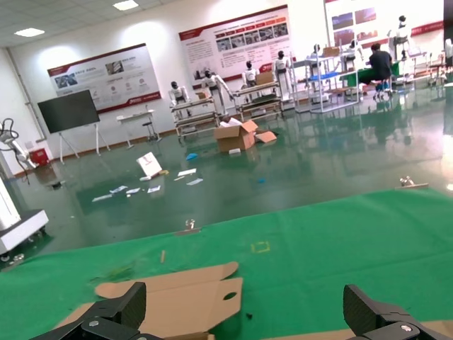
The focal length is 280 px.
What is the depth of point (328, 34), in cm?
685.9
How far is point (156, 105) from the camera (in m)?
7.33
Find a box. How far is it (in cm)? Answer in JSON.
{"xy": [233, 137], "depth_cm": 439.7}
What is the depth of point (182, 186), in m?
3.66
